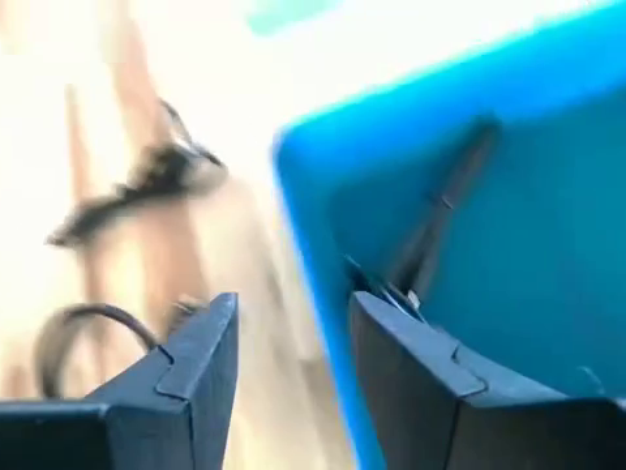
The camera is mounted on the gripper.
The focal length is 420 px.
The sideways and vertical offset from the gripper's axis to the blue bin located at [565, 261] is 14 cm right and 3 cm down.
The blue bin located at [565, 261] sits 21 cm from the camera.
